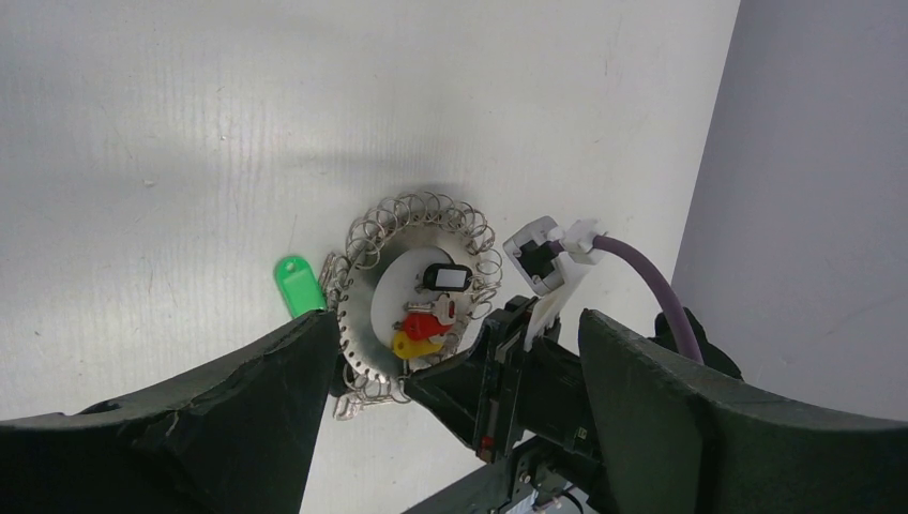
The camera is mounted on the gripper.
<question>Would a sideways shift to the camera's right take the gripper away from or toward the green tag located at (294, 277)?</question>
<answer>away from</answer>
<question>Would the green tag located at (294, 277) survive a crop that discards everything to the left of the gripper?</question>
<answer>no</answer>
